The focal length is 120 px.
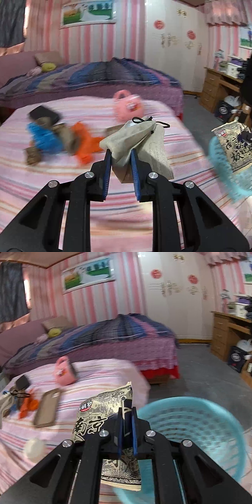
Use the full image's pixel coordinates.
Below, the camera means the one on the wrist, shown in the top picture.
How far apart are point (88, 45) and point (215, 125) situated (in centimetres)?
286.4

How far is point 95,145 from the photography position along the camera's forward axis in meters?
0.244

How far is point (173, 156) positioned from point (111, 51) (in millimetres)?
2722

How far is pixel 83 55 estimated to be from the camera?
2.256 metres

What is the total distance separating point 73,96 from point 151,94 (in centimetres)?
60.6

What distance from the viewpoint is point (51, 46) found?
1.964m

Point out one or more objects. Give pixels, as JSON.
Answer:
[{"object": "striped bedspread", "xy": [14, 183]}]

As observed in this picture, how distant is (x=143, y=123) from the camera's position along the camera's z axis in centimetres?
14.7

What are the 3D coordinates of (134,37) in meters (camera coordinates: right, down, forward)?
(0.213, -1.989, 2.157)

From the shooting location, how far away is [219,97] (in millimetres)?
1496

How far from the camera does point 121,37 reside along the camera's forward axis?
2.137 m

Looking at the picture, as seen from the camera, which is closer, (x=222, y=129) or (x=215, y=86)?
(x=222, y=129)

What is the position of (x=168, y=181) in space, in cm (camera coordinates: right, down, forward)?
(2.8, 3.7, 7.0)

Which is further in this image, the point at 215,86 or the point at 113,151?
the point at 215,86

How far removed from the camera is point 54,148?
0.226 metres

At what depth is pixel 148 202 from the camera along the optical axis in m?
0.167

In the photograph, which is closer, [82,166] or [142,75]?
[82,166]

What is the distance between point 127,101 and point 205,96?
2045 mm
